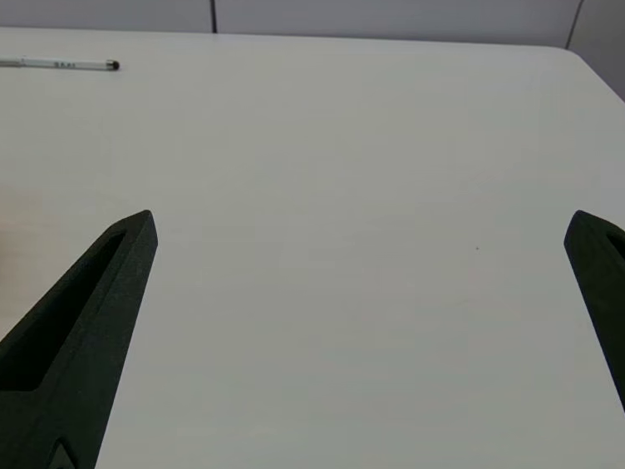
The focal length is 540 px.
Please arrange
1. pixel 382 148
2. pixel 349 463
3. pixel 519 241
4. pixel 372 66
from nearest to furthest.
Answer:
pixel 349 463 < pixel 519 241 < pixel 382 148 < pixel 372 66

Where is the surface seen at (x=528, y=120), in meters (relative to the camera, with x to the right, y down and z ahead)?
(0.209, -0.110, 0.523)

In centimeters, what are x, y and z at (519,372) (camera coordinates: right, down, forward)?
(11.5, 7.7, 29.7)

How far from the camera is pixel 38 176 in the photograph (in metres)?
0.433

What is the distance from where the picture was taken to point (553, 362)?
302 mm

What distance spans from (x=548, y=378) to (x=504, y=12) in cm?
51.4

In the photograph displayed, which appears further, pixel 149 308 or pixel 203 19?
pixel 203 19

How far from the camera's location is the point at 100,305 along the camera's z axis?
94 millimetres

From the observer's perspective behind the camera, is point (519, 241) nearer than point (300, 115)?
Yes

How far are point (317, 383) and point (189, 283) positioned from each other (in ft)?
0.360

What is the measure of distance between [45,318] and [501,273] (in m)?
0.317

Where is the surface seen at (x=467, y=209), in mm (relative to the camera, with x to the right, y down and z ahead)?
(118, -18, 409)

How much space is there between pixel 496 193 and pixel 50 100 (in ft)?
1.426

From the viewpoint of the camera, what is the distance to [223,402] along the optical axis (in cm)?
27.8

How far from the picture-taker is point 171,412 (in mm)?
274

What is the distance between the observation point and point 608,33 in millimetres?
663

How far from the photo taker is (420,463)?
25.5 cm

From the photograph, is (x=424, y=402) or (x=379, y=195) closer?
(x=424, y=402)

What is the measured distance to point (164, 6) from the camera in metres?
0.664

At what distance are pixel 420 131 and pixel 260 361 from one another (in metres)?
0.289

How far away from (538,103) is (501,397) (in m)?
0.371

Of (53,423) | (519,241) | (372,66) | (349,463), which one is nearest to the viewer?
(53,423)

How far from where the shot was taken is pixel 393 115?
1.716 feet
